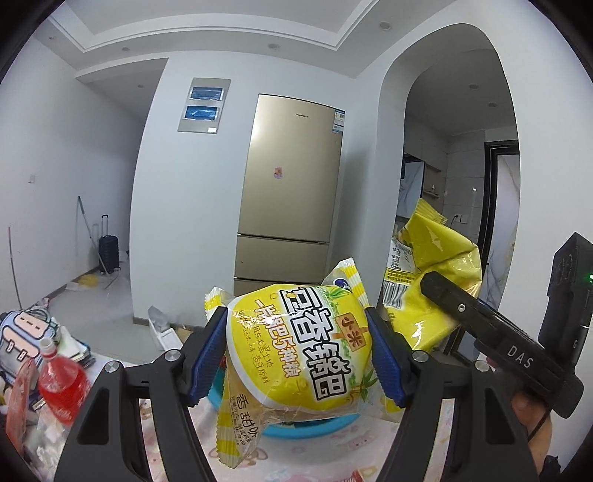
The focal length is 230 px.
shallower of the spot at pixel (424, 417) and the spot at pixel (186, 93) ... The spot at pixel (424, 417).
line length the spot at pixel (351, 58) to the spot at pixel (293, 349) ... 2.1 m.
the spot at pixel (351, 58) depth from viewpoint ... 1.3 m.
